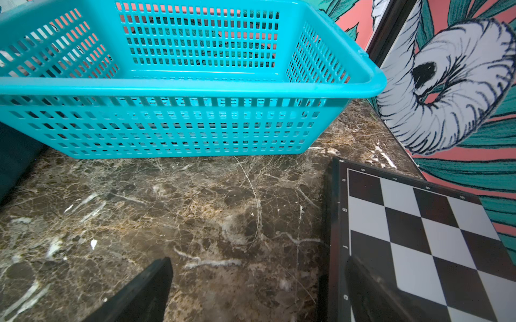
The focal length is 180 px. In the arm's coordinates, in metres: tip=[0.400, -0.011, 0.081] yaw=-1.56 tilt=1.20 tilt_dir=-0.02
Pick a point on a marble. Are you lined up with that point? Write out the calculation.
Marble: at (226, 213)
Where the gripper would land if lowered straight down: (249, 294)
Error right in the image ~ -0.025 m
Error up in the image ~ 0.062 m
Image right, in the arm's axes = (cos(yaw), sin(yaw)) = (cos(-1.56), sin(-1.56)) = (0.011, -1.000)
Image up, in the arm's axes = (-sin(yaw), cos(yaw)) = (1.000, 0.011)
Move = error right * image right + error up * image up = -0.025 * (0.011, -1.000) + 0.062 * (1.000, 0.011) = (0.062, 0.026) m
New position = tip + move = (0.400, -0.011) + (0.062, 0.026) = (0.462, 0.015) m
Distance to move = sqrt(0.062**2 + 0.026**2) = 0.067 m
Lined up (within 0.02 m)? 0.067 >= 0.02, so no
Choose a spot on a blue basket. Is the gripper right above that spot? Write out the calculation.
Blue basket: at (217, 96)
Where the gripper would land if lowered straight down: (249, 294)
Error right in the image ~ -0.031 m
Error up in the image ~ 0.095 m
Image right, in the arm's axes = (cos(yaw), sin(yaw)) = (cos(-1.56), sin(-1.56)) = (0.011, -1.000)
Image up, in the arm's axes = (-sin(yaw), cos(yaw)) = (1.000, 0.011)
Move = error right * image right + error up * image up = -0.031 * (0.011, -1.000) + 0.095 * (1.000, 0.011) = (0.095, 0.032) m
New position = tip + move = (0.400, -0.011) + (0.095, 0.032) = (0.495, 0.021) m
Distance to move = sqrt(0.095**2 + 0.032**2) = 0.100 m
Lined up (within 0.02 m)? 0.100 >= 0.02, so no
